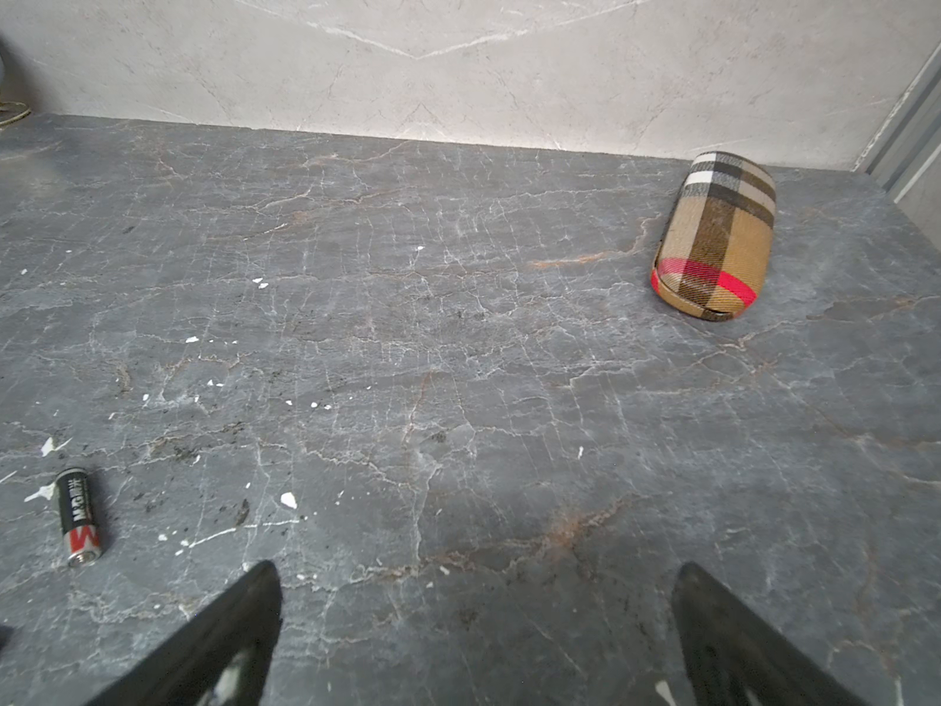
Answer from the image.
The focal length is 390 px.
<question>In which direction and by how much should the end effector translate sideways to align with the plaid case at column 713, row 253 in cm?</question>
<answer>14.0 cm right</answer>
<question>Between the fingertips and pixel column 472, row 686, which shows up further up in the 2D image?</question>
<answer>the fingertips</answer>
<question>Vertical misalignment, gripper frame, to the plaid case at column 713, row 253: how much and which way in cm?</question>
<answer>3.3 cm up</answer>
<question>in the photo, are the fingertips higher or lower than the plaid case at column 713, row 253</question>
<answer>lower</answer>
